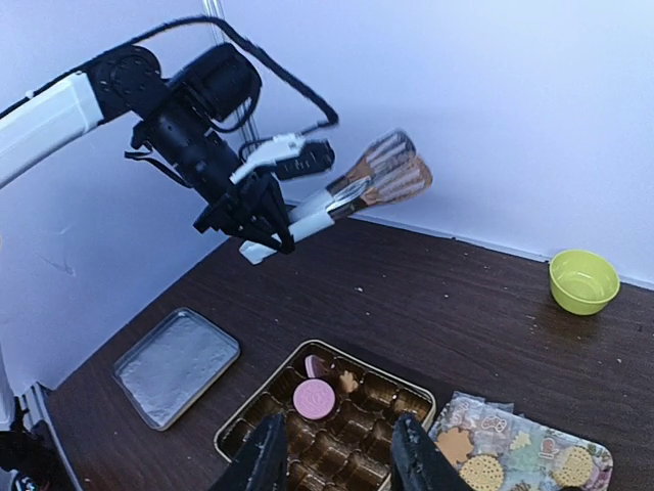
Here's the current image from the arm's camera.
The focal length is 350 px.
Estimate how far the point at 455,35 lies from the flower-patterned tray at 501,419 in the physical scene. (in centimeters) Digits only.

50.8

depth of the flower-patterned tray at 501,419
(in centimeters) Digits only.

31.2

What's the distance from my viewpoint to the point at 371,389? (in centimeters) Digits only.

36.8

Estimate depth: the point at 455,35. (in centimeters) Digits only.

42.4

